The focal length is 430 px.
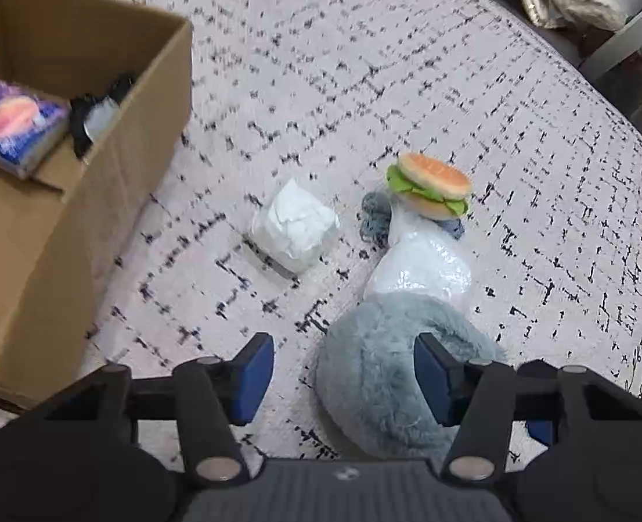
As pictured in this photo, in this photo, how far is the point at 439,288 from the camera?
0.761ft

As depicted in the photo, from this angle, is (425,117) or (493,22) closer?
(425,117)

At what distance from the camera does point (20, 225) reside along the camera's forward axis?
8.32 inches

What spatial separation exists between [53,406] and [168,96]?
6.78 inches

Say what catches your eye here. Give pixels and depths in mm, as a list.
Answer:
- cardboard box (30,176): 218 mm
- bed (351,42): 361 mm
- blue tissue pack (11,124): 201 mm

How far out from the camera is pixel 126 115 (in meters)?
0.161

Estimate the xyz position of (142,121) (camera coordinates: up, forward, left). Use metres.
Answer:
(0.063, 0.182, 0.084)

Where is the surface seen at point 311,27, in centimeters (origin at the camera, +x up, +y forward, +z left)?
(21.2, 35.4, 1.1)

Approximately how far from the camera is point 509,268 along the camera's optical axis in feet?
0.964

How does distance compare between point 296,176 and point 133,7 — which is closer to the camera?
point 133,7

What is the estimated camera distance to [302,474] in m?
0.061

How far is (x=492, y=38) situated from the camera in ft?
1.520

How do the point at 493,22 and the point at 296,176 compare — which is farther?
the point at 493,22

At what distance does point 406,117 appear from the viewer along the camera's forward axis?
0.336 meters

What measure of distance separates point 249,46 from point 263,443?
0.977 feet

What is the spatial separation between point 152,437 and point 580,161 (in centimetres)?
46.4

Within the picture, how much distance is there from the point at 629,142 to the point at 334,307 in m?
0.487

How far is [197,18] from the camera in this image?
0.329 metres
